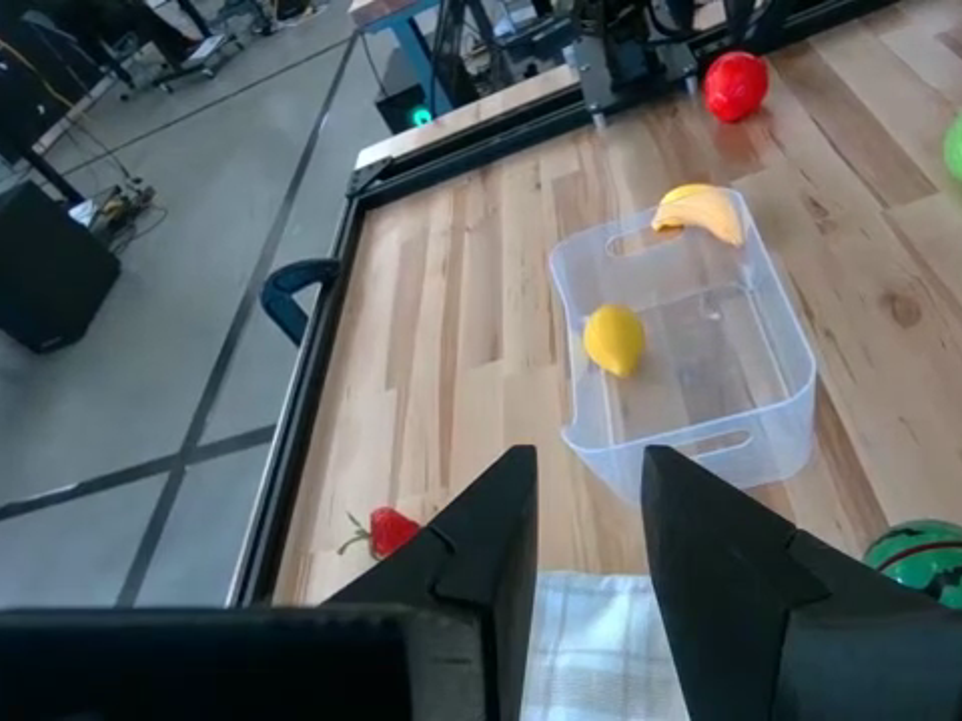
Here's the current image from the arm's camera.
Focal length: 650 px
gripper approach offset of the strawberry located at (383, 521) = 29.8 cm
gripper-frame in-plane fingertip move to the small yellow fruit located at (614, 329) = right: 4.1 cm, down: 8.0 cm
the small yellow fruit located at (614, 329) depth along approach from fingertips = 35.8 cm
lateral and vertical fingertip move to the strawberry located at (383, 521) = left: 12.4 cm, down: 20.5 cm
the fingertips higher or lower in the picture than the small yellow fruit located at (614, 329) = lower
